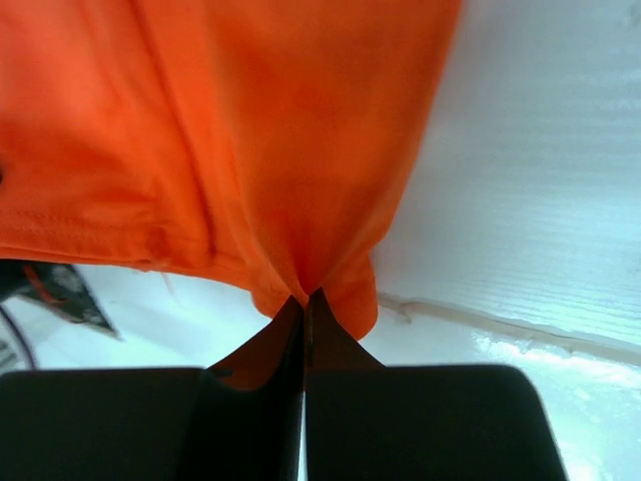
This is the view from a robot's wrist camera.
Input: how far is the surface at (398, 301) from the orange cloth at (280, 130) in real life
1. 4.1 cm
2. 8.7 cm
3. 18.4 cm
4. 38.9 cm
Output: 2. 8.7 cm
Input: how far is the surface at (598, 328) from the surface at (307, 41) in real life
1. 9.2 cm
2. 13.8 cm
Output: 2. 13.8 cm
Input: how far is the surface at (349, 130) from the surface at (277, 62) in real life
1. 6.4 cm
2. 1.7 cm
3. 3.3 cm
Output: 3. 3.3 cm
